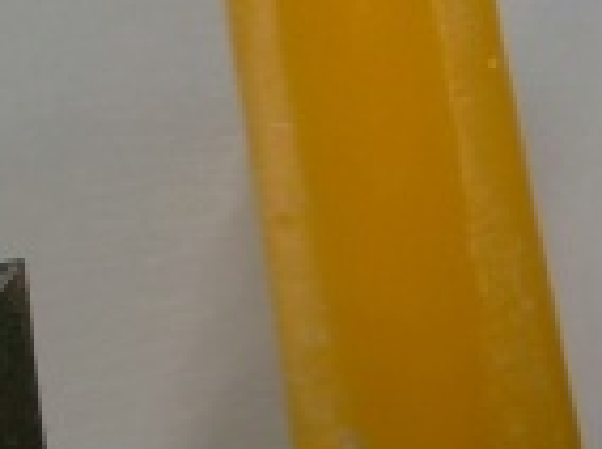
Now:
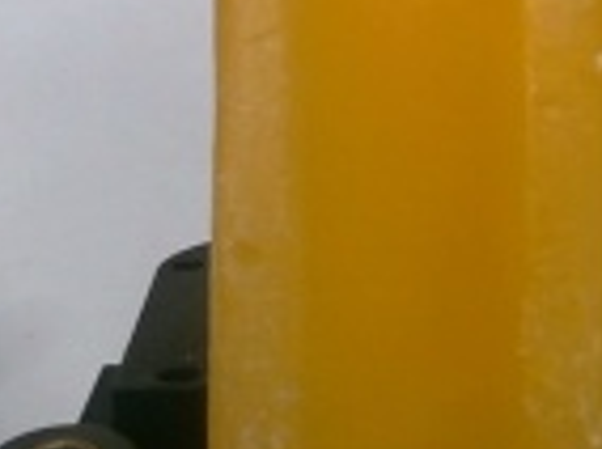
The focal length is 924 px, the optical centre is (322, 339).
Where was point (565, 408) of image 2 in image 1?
moved
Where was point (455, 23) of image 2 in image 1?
moved
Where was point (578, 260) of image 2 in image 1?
moved
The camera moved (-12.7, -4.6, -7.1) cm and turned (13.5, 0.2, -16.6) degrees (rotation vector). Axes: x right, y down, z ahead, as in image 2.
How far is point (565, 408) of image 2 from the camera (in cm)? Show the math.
Same point in image 1: it moved, so can't triangulate
Depth by eye ≈ 7.2 cm
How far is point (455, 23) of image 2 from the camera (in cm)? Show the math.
Same point in image 1: it moved, so can't triangulate
Depth by eye ≈ 7.3 cm
